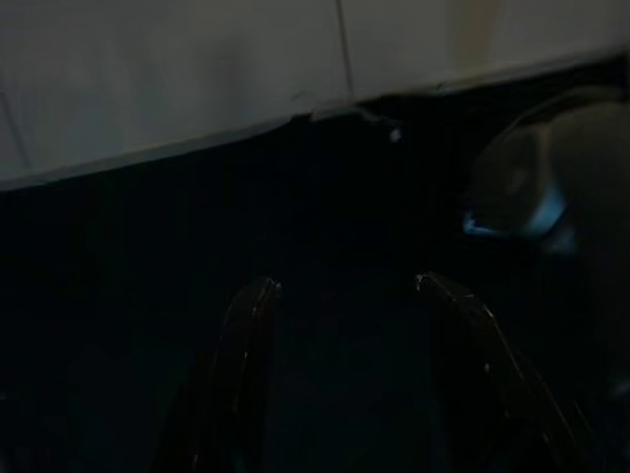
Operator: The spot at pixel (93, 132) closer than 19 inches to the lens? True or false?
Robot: False.
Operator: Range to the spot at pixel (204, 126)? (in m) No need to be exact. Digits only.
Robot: 0.60
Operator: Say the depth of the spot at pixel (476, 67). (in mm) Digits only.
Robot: 526
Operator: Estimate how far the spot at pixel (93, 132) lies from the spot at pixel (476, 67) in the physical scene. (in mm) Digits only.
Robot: 557
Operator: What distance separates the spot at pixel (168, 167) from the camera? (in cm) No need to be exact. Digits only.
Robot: 60
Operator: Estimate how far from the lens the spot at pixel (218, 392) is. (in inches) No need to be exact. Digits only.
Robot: 3
